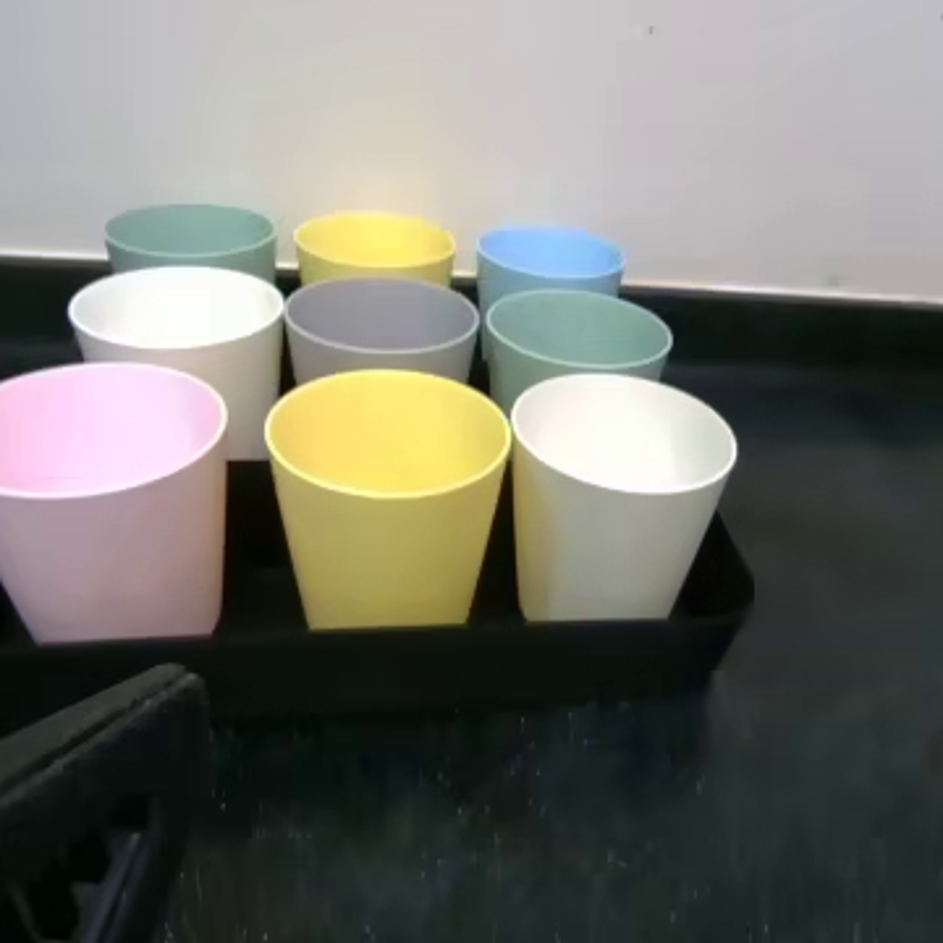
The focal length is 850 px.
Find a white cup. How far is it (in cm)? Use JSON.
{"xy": [624, 457], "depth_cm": 30.9}
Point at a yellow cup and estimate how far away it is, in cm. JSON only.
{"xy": [386, 436], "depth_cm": 28.8}
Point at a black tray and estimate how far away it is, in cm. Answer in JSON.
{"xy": [281, 669], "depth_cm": 25.8}
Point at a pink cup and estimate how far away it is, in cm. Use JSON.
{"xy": [77, 449], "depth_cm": 26.7}
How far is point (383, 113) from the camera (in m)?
0.424
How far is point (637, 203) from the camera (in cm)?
47.2
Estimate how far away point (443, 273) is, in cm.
39.2
